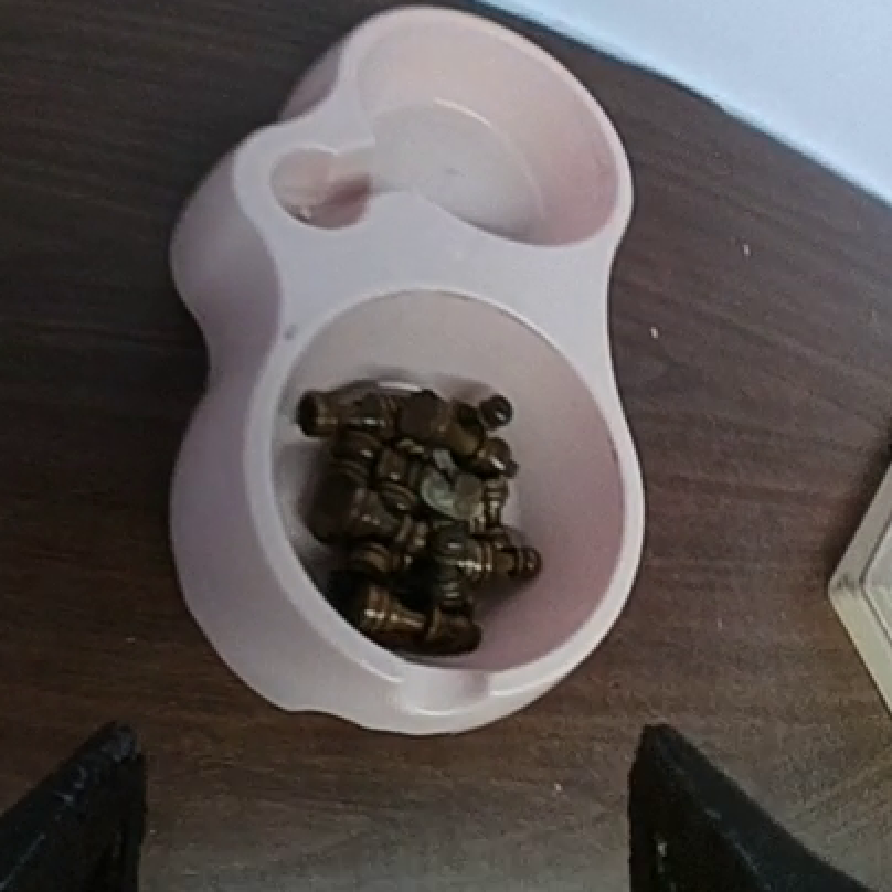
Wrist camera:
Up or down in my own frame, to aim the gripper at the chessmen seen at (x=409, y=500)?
down
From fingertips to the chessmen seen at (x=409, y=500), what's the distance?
5.7 inches
